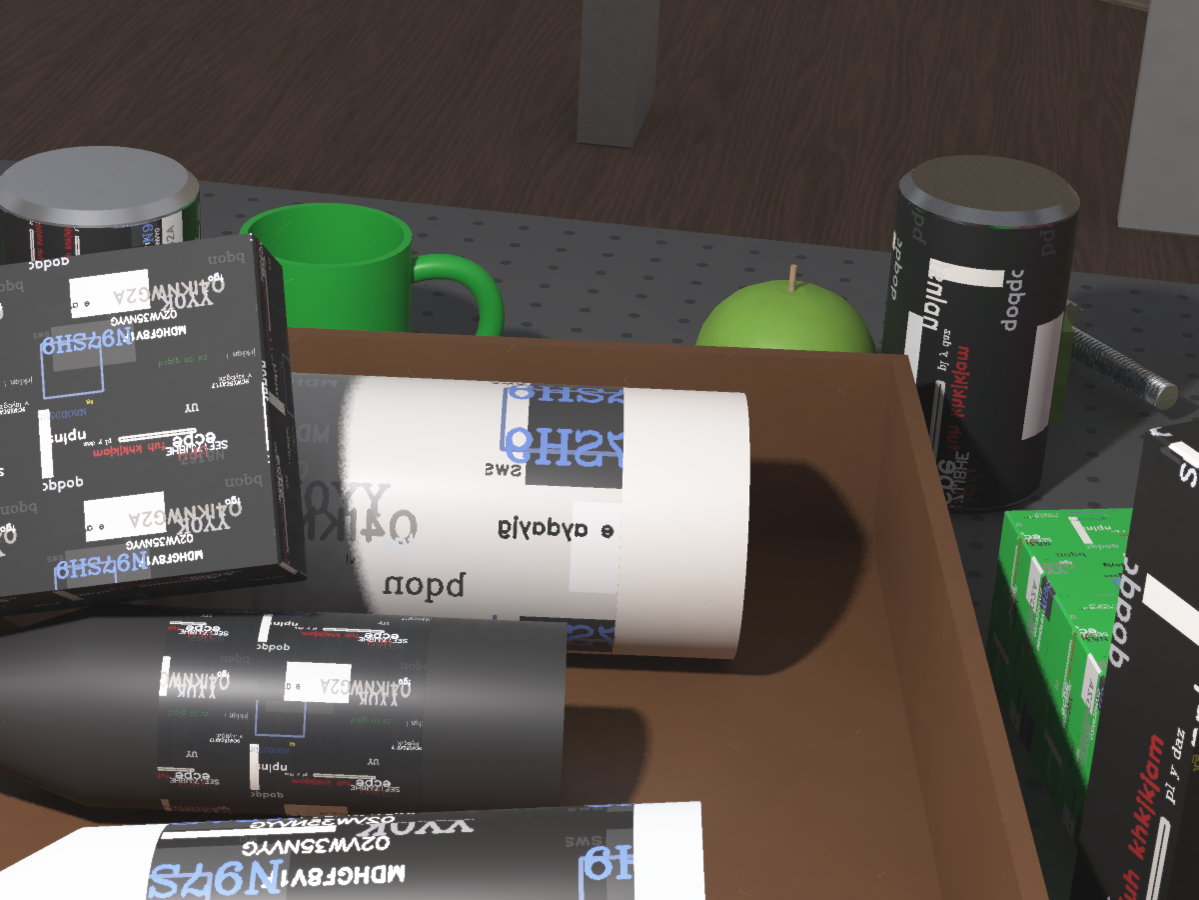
<question>farther from camera: the surface at <1069, 293> than the can @ <982, 317>?</question>
<answer>yes</answer>
<question>Is the surface at <23, 477> farther from the camera than the surface at <2, 629>?</question>
<answer>no</answer>
<question>What is the Euclidean distance between the can @ <982, 317> and the surface at <567, 877>? Give it in mm. No need to be exact.</question>
<answer>~416 mm</answer>
<question>Out of the surface at <1178, 109> and the surface at <345, 620>, which one is the farther away?</question>
<answer>the surface at <1178, 109></answer>
<question>Say whether the surface at <567, 877> is located less than 1000 mm from the camera that shot this.</question>
<answer>yes</answer>
